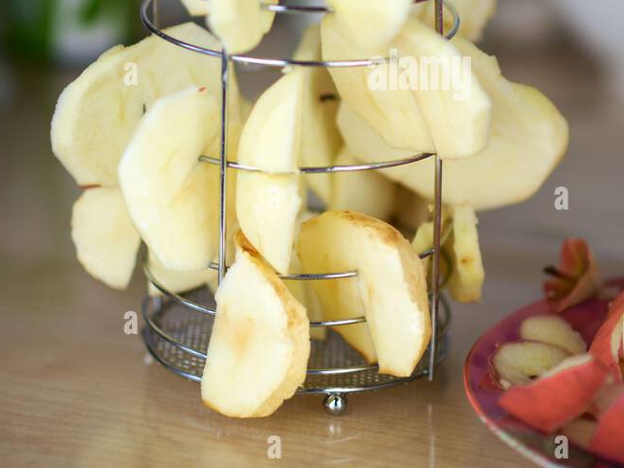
(1) I'm wondering whether the peeled apple slice at <489, 167> is less wide than 5cm. True or false?
Solution: False
(2) Judging from the image, how far is the peeled apple slice at <489, 167> from the perforated metal base at <324, 365>? Roughly is fine.
Solution: Straight line: 9cm.
(3) Tell me how long the perforated metal base is, end to end. Roughly is fine.
Solution: I'd put the perforated metal base at 10cm.
